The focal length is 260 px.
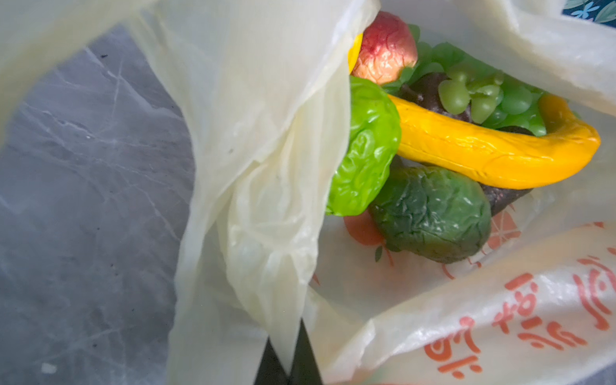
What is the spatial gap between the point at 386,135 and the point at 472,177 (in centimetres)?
7.7

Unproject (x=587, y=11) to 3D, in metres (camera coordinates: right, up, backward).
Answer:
(0.467, 0.286, -0.466)

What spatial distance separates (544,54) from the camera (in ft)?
0.474

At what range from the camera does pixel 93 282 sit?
11.9cm

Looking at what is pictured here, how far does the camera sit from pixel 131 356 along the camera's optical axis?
11.9 cm

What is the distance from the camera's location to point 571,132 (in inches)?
6.88

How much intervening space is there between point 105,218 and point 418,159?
6.85 inches

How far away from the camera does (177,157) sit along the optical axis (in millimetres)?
146

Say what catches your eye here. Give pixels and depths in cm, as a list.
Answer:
- reddish rounded fruit (386, 47): 16.8 cm
- dark green wrinkled avocado (431, 214): 14.8 cm

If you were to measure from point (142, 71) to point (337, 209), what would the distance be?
13.8cm

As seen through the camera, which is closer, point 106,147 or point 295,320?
point 295,320

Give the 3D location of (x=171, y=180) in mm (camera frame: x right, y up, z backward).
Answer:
(-77, 6, -142)

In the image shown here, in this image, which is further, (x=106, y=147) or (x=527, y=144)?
(x=527, y=144)

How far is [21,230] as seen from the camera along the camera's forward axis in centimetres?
11.1

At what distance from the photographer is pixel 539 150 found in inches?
6.38

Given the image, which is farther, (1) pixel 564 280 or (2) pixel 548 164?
(2) pixel 548 164

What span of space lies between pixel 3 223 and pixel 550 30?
265 mm

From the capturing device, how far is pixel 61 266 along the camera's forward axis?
0.115 meters
